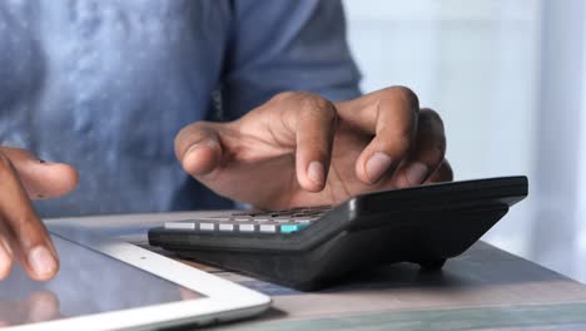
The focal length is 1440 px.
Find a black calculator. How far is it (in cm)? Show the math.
Position in the image: (344, 232)
Edge pixels: (153, 243), (525, 194)
Size in pixels = sqrt((525 - 153)^2 + (243 - 194)^2) = 375 px
Physical size ≈ 18.0 cm
Depth = focal length * physical size / size in pixels = 1440 * 18.0 / 375 = 69.1 cm
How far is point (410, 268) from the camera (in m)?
0.73
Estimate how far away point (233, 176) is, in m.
0.95
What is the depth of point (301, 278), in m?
0.68
